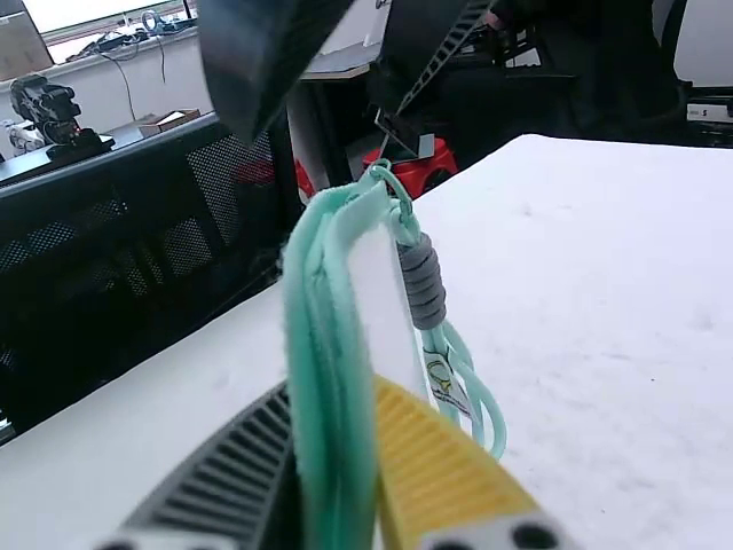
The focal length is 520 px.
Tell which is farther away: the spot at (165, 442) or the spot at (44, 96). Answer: spot at (44, 96)
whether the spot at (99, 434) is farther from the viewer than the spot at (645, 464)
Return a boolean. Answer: True
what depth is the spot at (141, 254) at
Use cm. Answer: 62.5
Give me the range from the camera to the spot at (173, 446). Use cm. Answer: 40.8
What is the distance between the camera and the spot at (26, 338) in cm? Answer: 60.9
